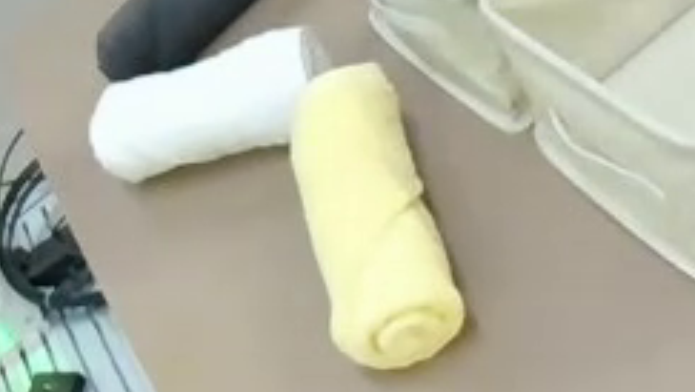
Q1. How far away does the pale yellow towel at (396, 304) sit from the point where this was shot?
A1. Seen from the camera, the pale yellow towel at (396, 304) lies at a depth of 0.627 m.

Q2. is the pale yellow towel at (396, 304) thinner than 0.1 m across
Write 1 for yes and 0 for no.
A2. 1

